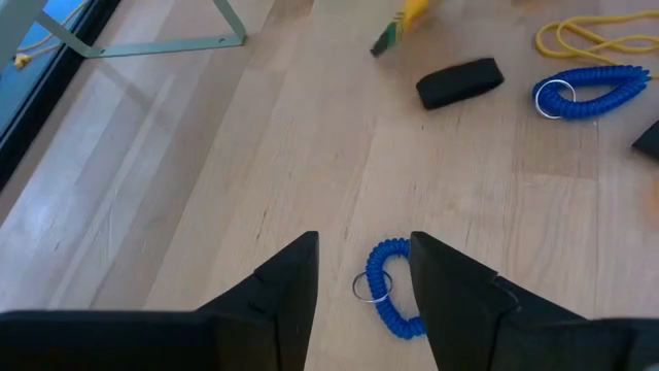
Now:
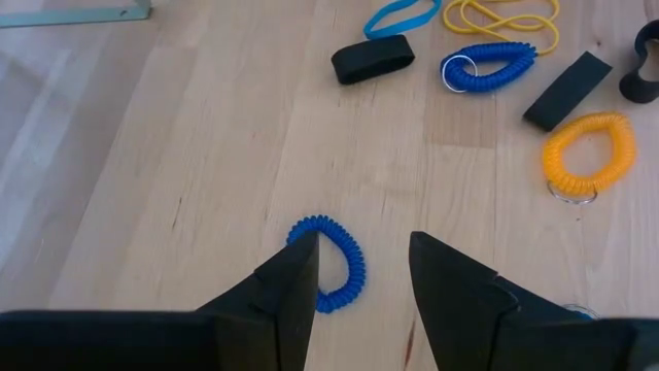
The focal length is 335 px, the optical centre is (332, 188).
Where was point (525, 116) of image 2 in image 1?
[635, 146]
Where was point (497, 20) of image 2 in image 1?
[600, 42]
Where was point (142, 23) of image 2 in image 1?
[237, 49]
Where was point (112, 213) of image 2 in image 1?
[204, 222]
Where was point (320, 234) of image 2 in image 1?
[401, 257]
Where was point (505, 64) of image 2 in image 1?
[609, 89]
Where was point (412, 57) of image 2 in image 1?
[501, 80]
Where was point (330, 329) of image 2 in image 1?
[409, 355]
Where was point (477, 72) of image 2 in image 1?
[575, 98]
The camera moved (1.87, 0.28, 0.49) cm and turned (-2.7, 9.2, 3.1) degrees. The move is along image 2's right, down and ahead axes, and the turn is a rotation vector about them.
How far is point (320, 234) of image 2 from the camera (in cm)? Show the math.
Match in image 1: (401, 257)
Lens distortion: small
Without the rotation = (401, 257) rotated by (2.7, -9.2, -3.1) degrees = (349, 237)
Disparity in x = 349 - 320 = 29 px
Pixels from centre = 349 - 332 = 17 px
Depth = (focal length * move right - pixels from centre * move ahead) / disparity = (335 * 1.87 - 17 * 0.49) / 29 = (626.45 - 8.33) / 29 = 618.12 / 29 = 21.3 cm
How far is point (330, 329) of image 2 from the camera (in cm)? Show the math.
Match in image 1: (409, 355)
Lens distortion: small
Without the rotation = (409, 355) rotated by (2.7, -9.2, -3.1) degrees = (361, 329)
Disparity in x = 361 - 330 = 31 px
Pixels from centre = 361 - 332 = 29 px
Depth = (focal length * move right - pixels from centre * move ahead) / disparity = (335 * 1.87 - 29 * 0.49) / 31 = (626.45 - 14.21) / 31 = 612.24 / 31 = 19.7 cm
